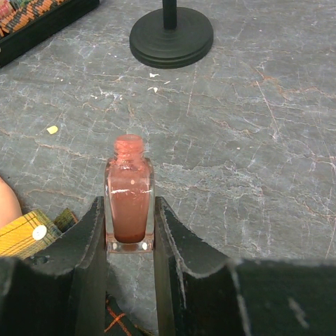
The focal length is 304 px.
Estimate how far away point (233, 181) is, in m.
0.288
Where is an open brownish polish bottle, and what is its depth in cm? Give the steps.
Position in the image: (128, 203)
Edges: (129, 134), (129, 252)
Apparent size = 252 - 134 = 118 px
Real size: about 4.8 cm
Distance = focal length * real size / apparent size = 304 * 4.8 / 118 = 12.4 cm
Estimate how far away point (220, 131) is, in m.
0.320
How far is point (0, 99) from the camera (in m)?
0.391
